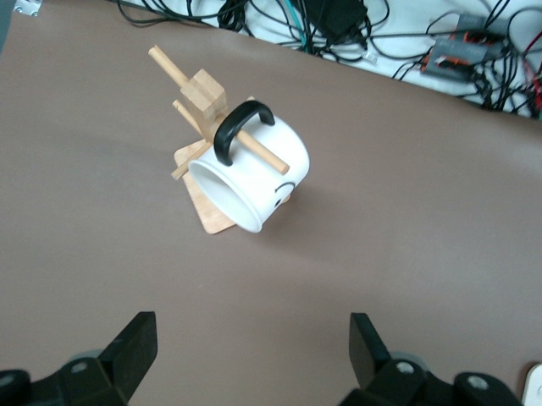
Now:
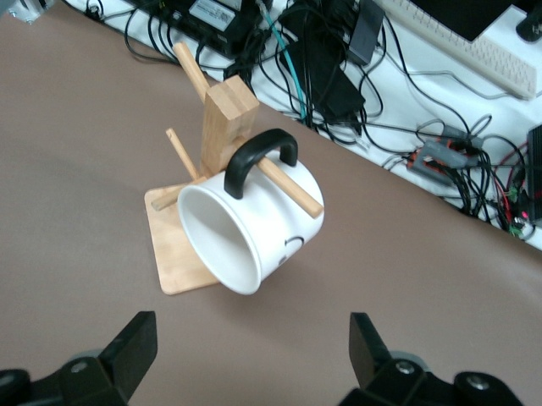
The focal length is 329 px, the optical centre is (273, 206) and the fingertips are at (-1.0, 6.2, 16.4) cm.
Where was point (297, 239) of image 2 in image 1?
[286, 184]
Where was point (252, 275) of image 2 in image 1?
[255, 220]
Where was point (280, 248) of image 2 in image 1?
[272, 195]
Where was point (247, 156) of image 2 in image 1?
[227, 131]
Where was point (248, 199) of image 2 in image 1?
[237, 163]
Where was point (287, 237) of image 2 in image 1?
[276, 185]
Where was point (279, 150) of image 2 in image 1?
[258, 115]
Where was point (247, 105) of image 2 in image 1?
[215, 93]
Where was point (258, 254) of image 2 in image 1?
[253, 205]
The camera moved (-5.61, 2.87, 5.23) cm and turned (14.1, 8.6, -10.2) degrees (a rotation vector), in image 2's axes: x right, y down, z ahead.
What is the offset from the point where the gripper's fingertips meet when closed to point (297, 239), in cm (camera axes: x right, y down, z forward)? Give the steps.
Same point in image 1: (286, 184)
Lens distortion: small
Without the rotation = (286, 184) rotated by (-14.1, -8.6, 10.2) degrees = (233, 264)
Disparity in x = 233 - 297 = -64 px
Pixels from centre = 233 - 273 = -40 px
Depth = (focal length · move right - pixels from centre · move ahead) / disparity = (329 · (-5.61) - (-40) · 5.23) / (-64) = (-1845.69 - (-209.2)) / (-64) = -1636.49 / (-64) = 25.6 cm
Right of the camera = (x - centre x) · depth / focal length = (297 - 273) · 25.6 / 329 = 1.9 cm
Down from the camera = (y - centre y) · depth / focal length = (239 - 206) · 25.6 / 329 = 2.6 cm
From the fingertips = (right, down, depth) - fingertips = (1.9, 2.6, 25.6) - (-1.0, 6.2, 16.4) = (2.9, -3.6, 9.2) cm
Between the fingers? no
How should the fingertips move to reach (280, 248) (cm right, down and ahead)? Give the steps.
Same point in image 1: (272, 195)
Lens distortion: small
Without the rotation = (272, 195) rotated by (-14.1, -8.6, 10.2) degrees = (216, 273)
Disparity in x = 216 - 280 = -64 px
Pixels from centre = 216 - 273 = -57 px
Depth = (focal length · move right - pixels from centre · move ahead) / disparity = (329 · (-5.61) - (-57) · 5.23) / (-64) = (-1845.69 - (-298.11)) / (-64) = -1547.58 / (-64) = 24.2 cm
Right of the camera = (x - centre x) · depth / focal length = (280 - 273) · 24.2 / 329 = 0.5 cm
Down from the camera = (y - centre y) · depth / focal length = (248 - 206) · 24.2 / 329 = 3.1 cm
From the fingertips = (right, down, depth) - fingertips = (0.5, 3.1, 24.2) - (-1.0, 6.2, 16.4) = (1.5, -3.1, 7.8) cm
Between the fingers? no
